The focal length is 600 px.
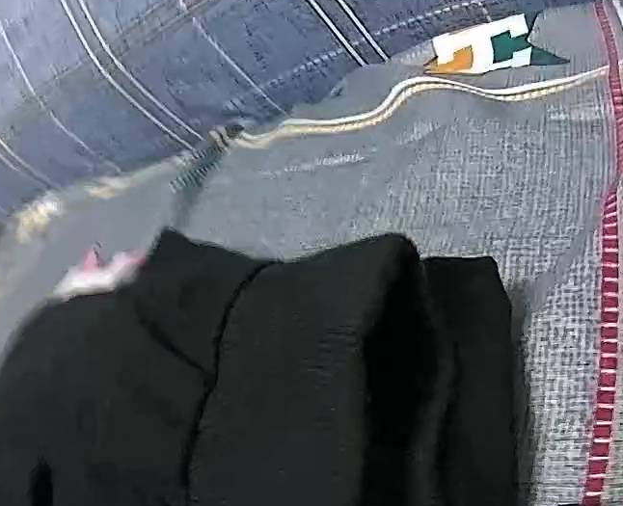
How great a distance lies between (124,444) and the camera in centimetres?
12.7

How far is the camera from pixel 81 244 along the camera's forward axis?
1.157 ft

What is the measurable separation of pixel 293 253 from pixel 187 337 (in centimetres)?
8.8

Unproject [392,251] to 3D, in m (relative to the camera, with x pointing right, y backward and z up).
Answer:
(0.016, -0.117, 0.000)

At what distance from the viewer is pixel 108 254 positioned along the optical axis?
1.035 feet

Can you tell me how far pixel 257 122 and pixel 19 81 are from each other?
21.4 centimetres

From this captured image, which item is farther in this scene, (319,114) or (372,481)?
(319,114)

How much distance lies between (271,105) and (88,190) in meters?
0.160

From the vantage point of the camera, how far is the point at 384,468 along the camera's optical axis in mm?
102

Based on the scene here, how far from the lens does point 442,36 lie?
0.317 meters

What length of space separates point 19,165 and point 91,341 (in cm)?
38.5

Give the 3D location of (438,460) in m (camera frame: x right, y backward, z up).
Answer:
(0.024, -0.105, -0.039)

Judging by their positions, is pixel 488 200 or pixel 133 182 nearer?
pixel 488 200

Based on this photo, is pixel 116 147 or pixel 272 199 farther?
pixel 116 147

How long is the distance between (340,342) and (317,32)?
0.280 m

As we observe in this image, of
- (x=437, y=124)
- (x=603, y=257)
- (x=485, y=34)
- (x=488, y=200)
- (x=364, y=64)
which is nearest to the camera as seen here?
(x=603, y=257)

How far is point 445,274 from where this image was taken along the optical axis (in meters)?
0.134

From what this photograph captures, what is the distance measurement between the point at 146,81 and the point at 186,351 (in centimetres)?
31.0

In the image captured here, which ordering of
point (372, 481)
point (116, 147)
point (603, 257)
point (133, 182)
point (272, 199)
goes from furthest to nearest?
1. point (116, 147)
2. point (133, 182)
3. point (272, 199)
4. point (603, 257)
5. point (372, 481)

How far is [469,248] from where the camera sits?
0.556ft

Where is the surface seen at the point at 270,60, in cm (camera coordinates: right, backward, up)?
(-2.6, -36.2, 12.3)

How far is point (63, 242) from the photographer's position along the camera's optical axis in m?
0.376

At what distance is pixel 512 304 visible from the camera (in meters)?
0.145
